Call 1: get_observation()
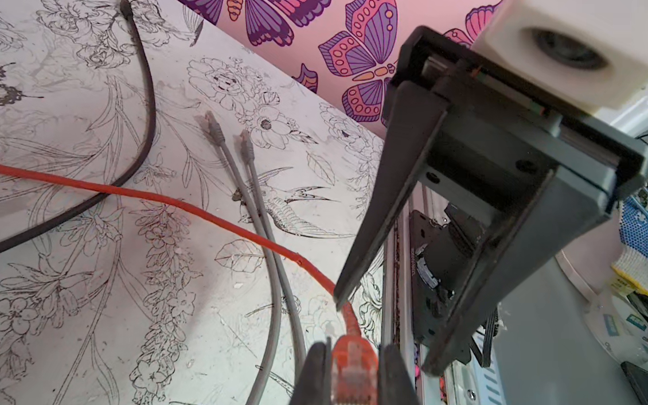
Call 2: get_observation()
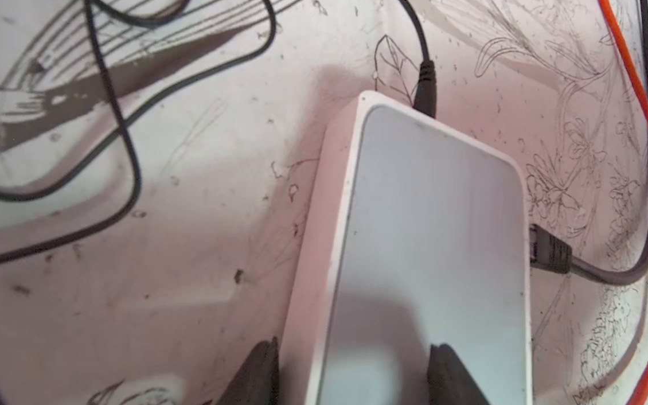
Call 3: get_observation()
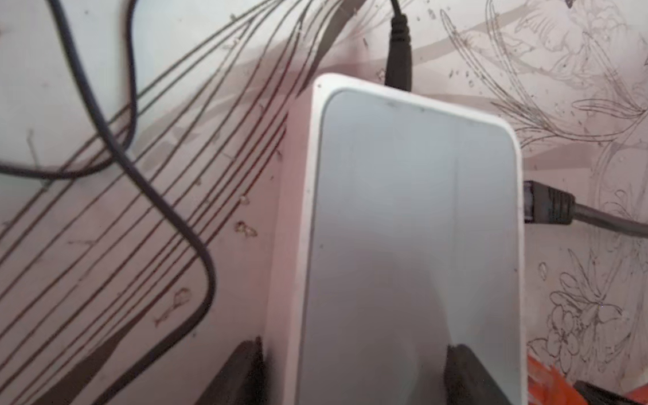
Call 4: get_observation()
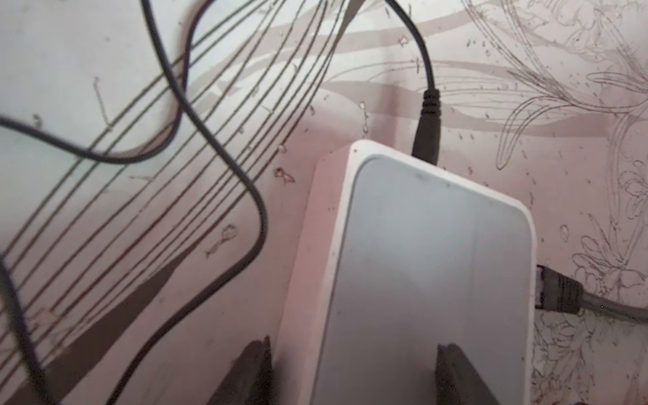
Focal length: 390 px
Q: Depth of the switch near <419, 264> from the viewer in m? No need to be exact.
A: around 0.10 meters
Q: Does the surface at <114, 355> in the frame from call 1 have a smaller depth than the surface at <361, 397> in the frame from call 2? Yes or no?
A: no
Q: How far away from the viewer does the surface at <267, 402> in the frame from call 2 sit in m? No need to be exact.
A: around 0.09 meters
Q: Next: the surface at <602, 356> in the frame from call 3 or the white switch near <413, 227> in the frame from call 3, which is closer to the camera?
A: the white switch near <413, 227> in the frame from call 3
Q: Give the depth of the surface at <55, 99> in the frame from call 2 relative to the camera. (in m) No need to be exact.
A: around 0.09 meters
